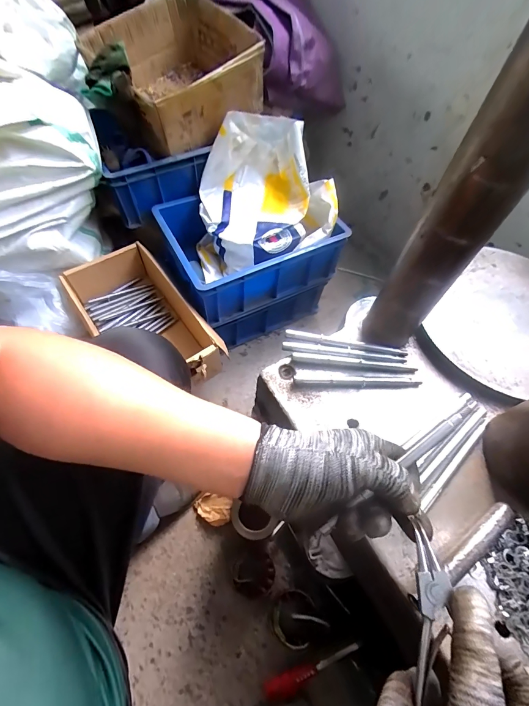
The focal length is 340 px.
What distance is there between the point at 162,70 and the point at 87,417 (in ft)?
3.115

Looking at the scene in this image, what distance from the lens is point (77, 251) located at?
0.774m

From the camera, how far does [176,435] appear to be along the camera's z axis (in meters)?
0.278

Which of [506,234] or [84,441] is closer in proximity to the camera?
[84,441]

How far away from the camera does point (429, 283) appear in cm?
36.2

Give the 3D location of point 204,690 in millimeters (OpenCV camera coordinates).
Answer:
(-106, 595, 602)

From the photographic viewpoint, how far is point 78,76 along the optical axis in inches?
31.53

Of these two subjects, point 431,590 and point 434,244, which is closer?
point 431,590

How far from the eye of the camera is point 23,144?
614mm

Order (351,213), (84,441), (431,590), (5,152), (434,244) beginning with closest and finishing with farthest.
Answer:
(431,590) < (84,441) < (434,244) < (5,152) < (351,213)

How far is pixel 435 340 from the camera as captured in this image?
0.445 metres

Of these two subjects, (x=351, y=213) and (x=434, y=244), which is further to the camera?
(x=351, y=213)

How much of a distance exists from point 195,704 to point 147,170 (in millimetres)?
1023

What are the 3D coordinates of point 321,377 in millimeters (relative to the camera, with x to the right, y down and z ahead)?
(73, 31, 434)

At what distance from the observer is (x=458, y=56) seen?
725 mm

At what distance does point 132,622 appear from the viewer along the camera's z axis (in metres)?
0.646

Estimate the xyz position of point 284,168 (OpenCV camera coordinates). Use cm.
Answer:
(4.9, -46.1, 85.2)

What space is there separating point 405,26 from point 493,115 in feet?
2.792

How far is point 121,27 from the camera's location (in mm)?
707

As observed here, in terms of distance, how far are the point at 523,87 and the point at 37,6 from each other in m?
0.911

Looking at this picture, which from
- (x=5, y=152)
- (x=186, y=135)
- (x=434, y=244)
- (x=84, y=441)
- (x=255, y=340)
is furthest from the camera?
(x=255, y=340)

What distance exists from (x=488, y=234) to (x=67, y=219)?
774 millimetres

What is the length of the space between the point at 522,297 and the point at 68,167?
2.704ft
